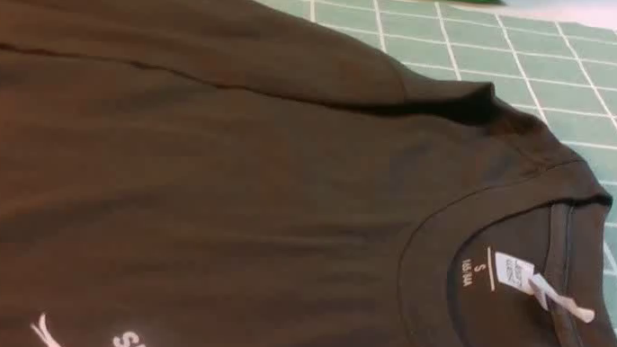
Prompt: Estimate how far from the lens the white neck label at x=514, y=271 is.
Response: I'd say 0.381 m.

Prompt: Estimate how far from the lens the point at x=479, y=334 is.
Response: I'd say 0.344 m.

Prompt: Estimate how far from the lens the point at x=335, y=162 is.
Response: I'd say 0.433 m.

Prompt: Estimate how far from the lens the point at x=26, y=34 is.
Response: I'd say 0.493 m.

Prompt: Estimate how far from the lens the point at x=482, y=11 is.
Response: I'd say 0.636 m.

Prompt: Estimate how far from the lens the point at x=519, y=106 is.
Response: I'd say 0.514 m.

